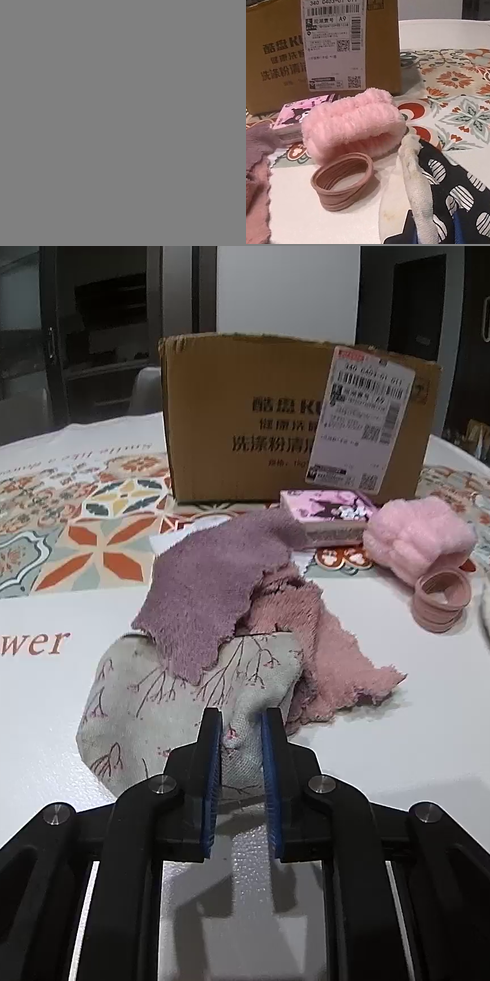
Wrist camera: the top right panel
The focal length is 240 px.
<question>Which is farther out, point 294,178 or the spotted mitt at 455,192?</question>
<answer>point 294,178</answer>
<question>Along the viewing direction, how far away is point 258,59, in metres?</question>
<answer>0.27</answer>
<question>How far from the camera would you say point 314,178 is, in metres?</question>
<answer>0.18</answer>
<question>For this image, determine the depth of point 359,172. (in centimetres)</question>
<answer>20</answer>
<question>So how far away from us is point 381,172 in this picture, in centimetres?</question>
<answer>20</answer>
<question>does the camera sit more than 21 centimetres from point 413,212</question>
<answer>No.</answer>
